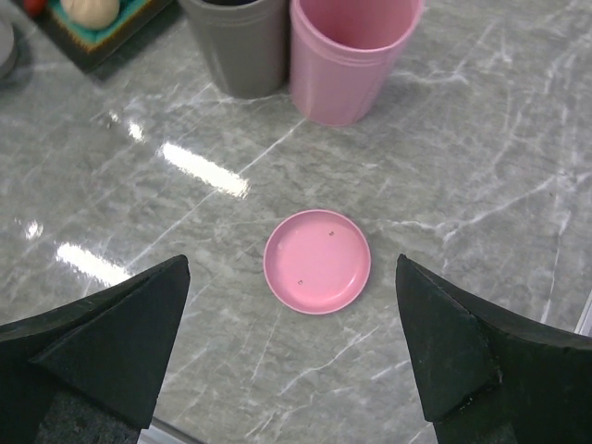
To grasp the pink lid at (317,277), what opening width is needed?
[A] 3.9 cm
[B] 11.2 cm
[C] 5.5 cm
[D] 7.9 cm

B

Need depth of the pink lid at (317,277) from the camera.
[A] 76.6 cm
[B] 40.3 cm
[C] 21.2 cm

B

